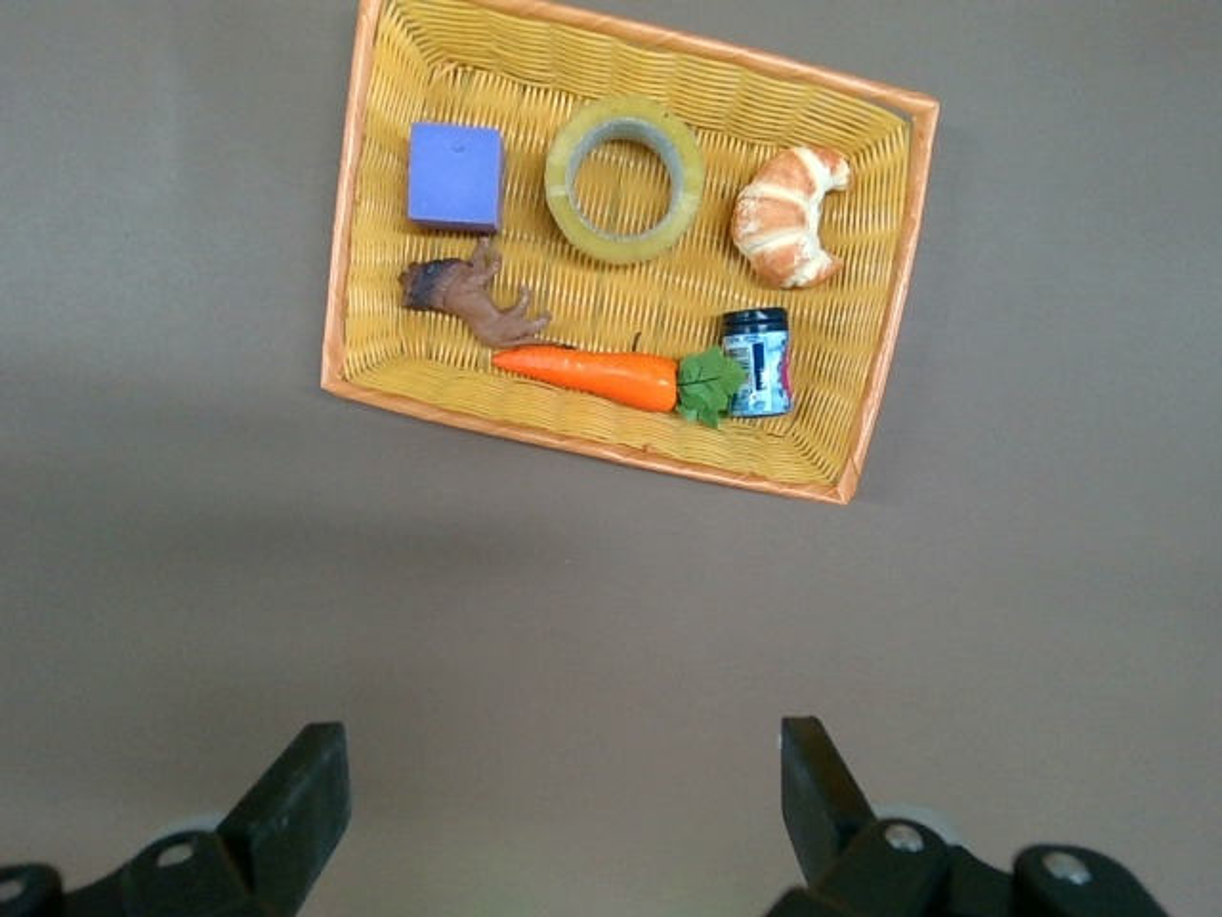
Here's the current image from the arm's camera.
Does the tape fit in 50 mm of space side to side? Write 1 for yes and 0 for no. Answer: 0
